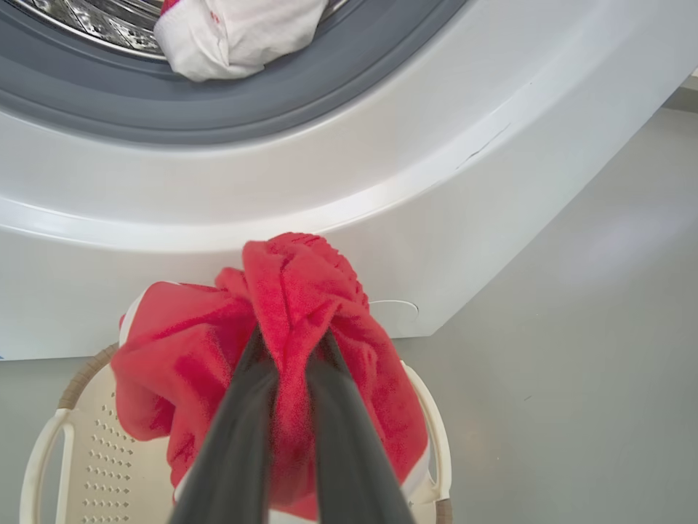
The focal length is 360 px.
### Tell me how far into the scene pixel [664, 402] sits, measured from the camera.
The camera is 550 mm from pixel [664, 402].

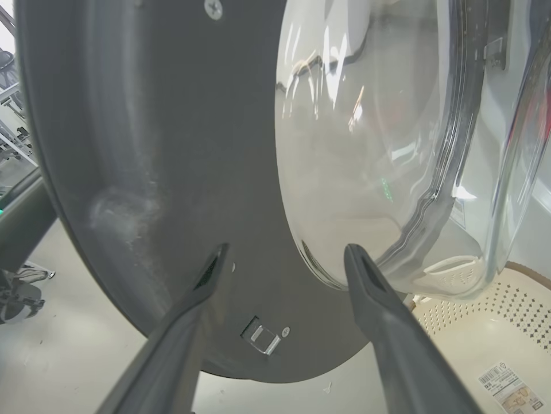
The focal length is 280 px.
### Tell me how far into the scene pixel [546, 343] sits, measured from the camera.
The camera is 421 mm from pixel [546, 343].

